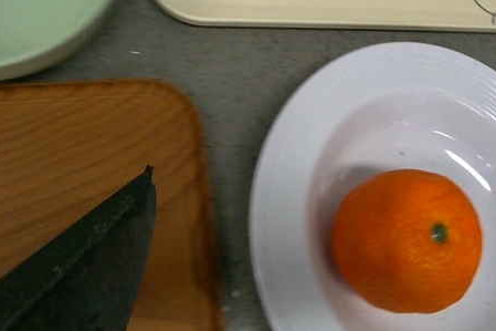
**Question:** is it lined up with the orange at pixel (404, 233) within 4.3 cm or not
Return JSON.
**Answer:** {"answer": false}

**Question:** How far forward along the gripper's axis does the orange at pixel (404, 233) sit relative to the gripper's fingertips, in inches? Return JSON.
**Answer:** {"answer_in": 2.6}

